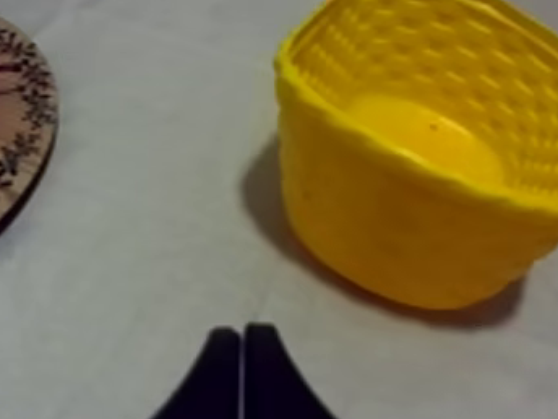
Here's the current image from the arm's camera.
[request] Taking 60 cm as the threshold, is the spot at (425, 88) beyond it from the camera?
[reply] no
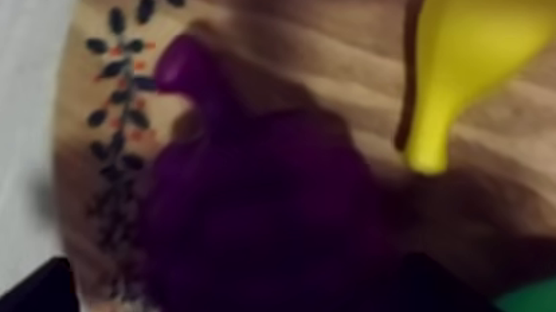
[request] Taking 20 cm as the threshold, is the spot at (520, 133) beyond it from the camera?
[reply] no
